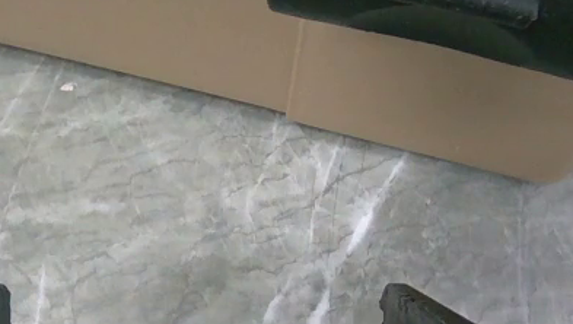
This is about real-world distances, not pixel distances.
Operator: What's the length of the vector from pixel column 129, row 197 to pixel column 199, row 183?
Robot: 0.027 metres
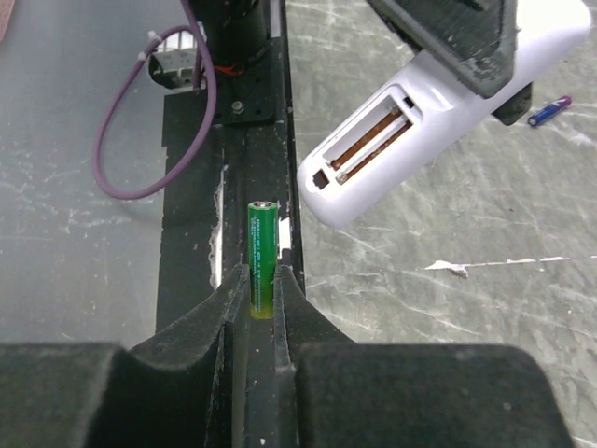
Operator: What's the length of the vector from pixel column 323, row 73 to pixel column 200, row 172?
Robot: 0.169 metres
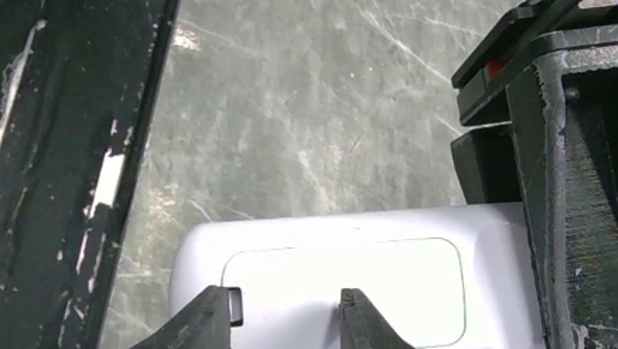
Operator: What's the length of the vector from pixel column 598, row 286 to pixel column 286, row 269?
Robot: 0.077 metres
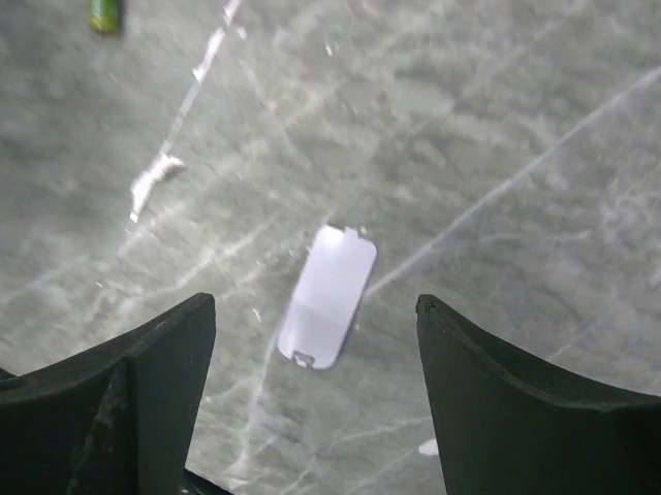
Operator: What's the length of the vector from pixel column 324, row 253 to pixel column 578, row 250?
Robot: 0.109 metres
